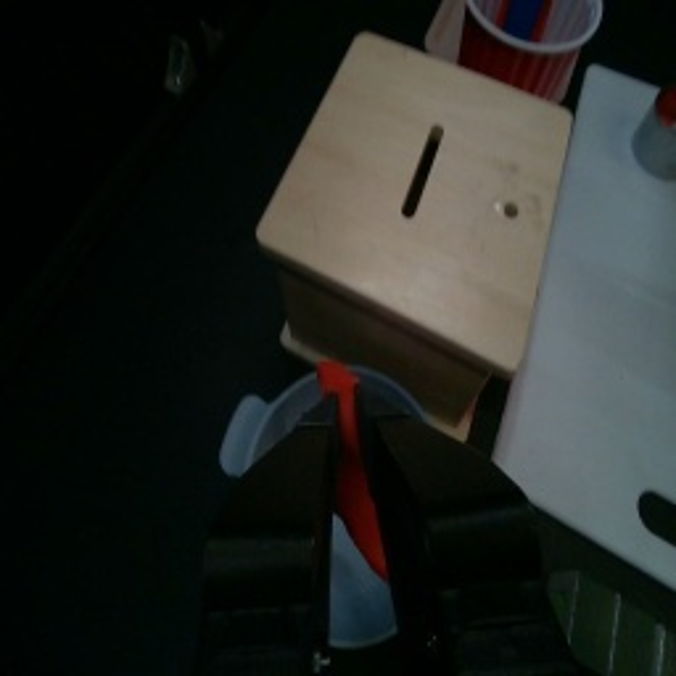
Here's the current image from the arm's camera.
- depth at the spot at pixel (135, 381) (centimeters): 33.3
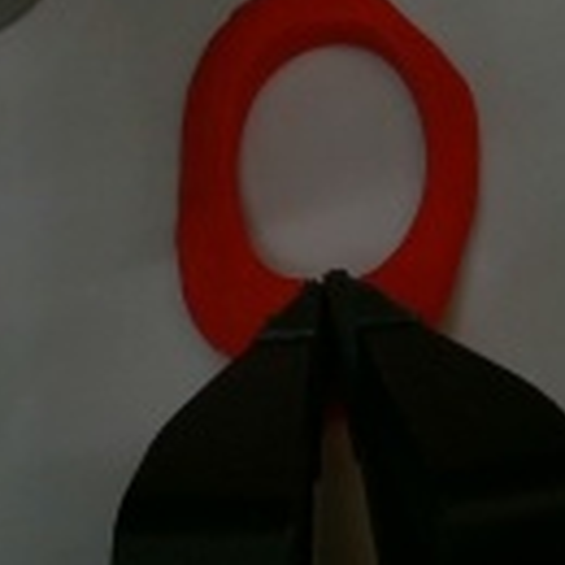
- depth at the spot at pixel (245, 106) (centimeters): 16.5
